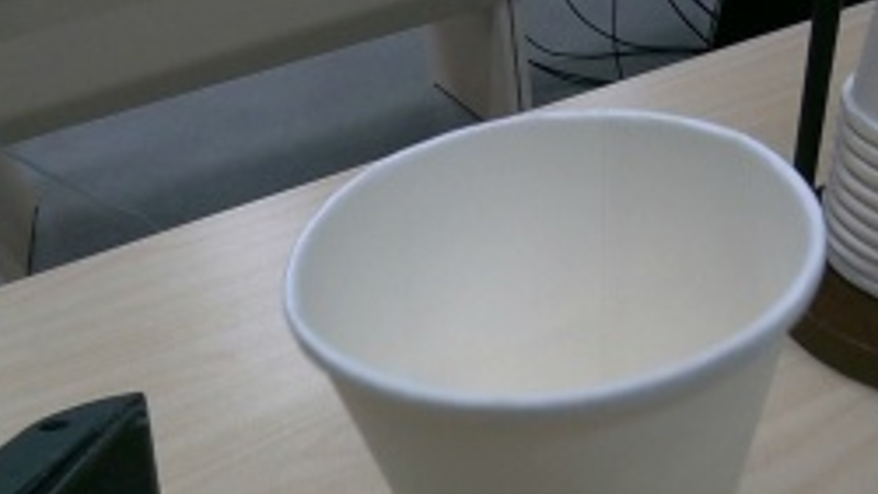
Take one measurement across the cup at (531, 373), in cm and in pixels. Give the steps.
True span ≈ 6.8 cm
Edges: (288, 290), (747, 448)
Apparent span = sqrt((747 - 288)^2 + (448 - 290)^2) = 485 px
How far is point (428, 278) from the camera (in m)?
0.141
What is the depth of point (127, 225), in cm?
167.7
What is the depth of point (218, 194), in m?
1.729
